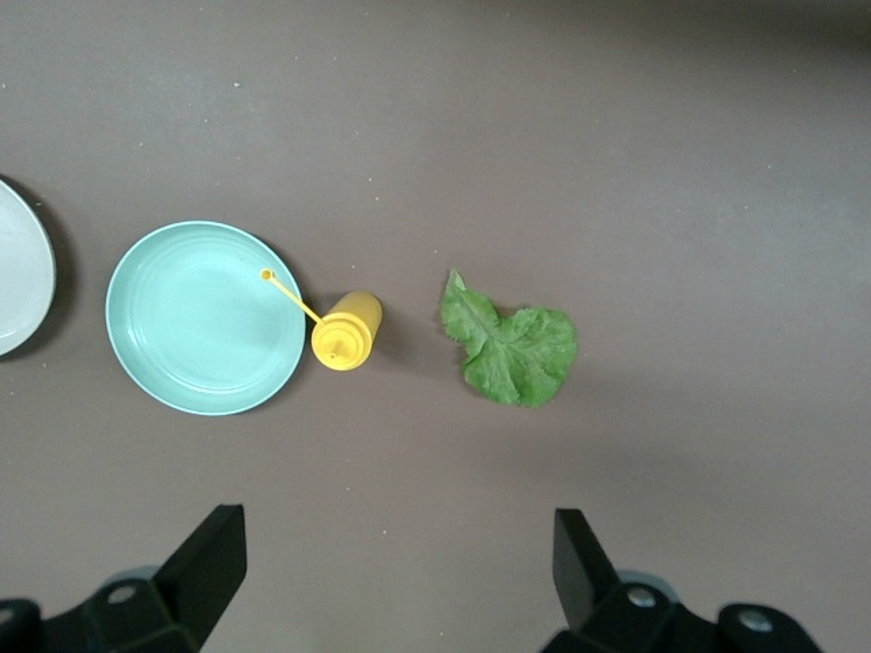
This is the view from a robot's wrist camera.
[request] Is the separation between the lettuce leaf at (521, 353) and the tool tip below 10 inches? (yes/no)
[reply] No
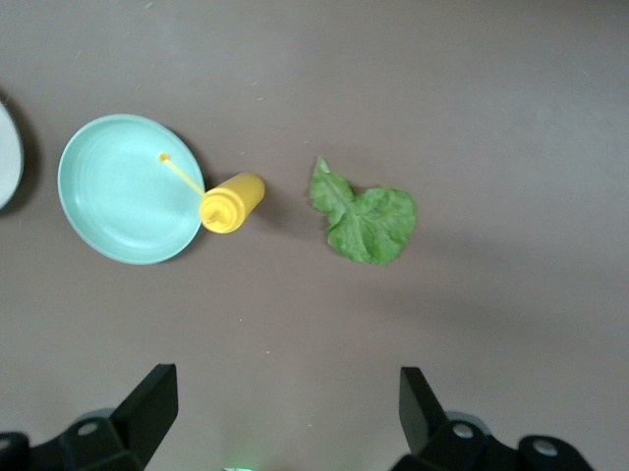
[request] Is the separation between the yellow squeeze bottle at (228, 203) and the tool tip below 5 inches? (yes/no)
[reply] No
